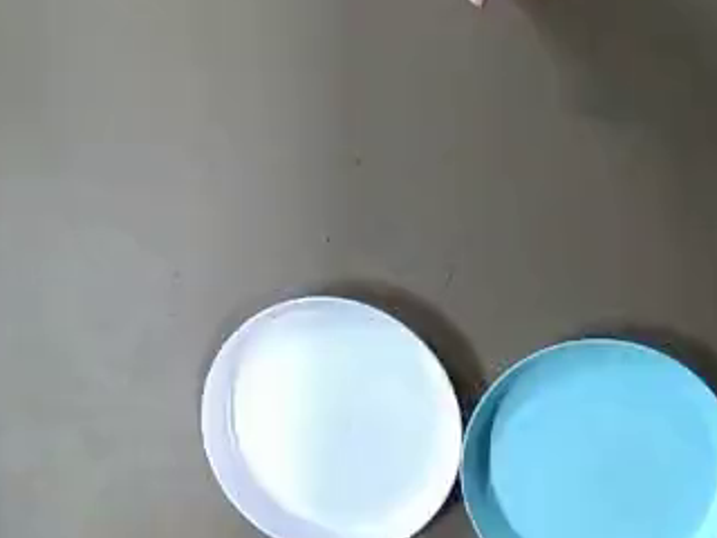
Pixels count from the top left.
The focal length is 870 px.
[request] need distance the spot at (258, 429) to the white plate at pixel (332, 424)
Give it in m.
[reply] 0.055
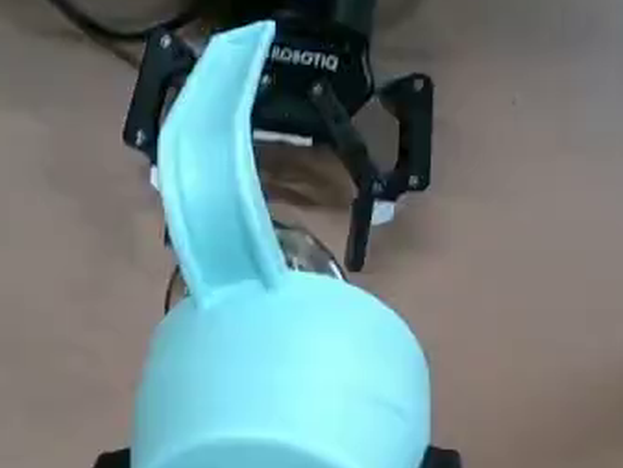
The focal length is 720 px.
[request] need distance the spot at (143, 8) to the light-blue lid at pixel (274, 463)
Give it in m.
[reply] 0.336
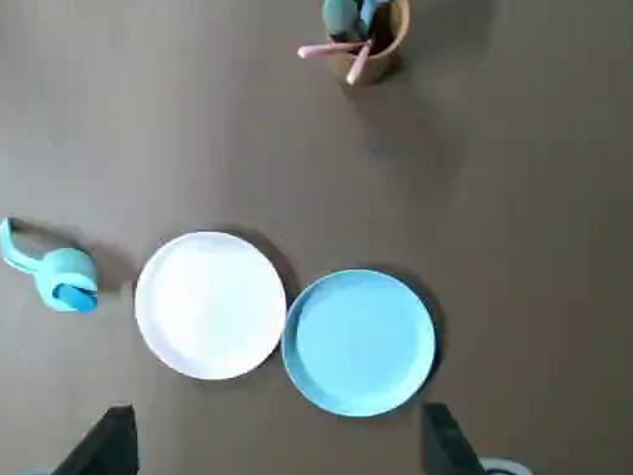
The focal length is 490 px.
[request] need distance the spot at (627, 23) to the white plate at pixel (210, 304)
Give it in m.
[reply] 0.584
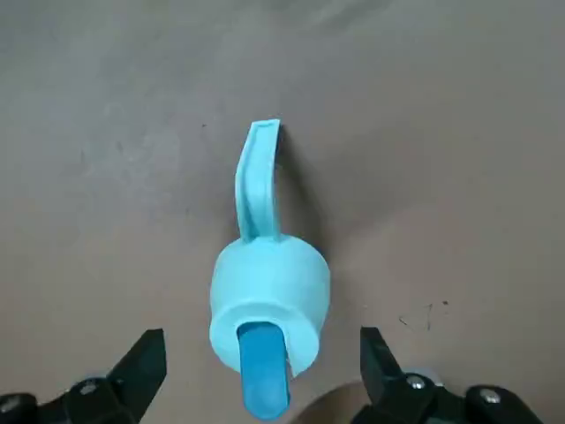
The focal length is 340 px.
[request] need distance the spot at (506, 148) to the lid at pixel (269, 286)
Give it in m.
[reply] 0.179
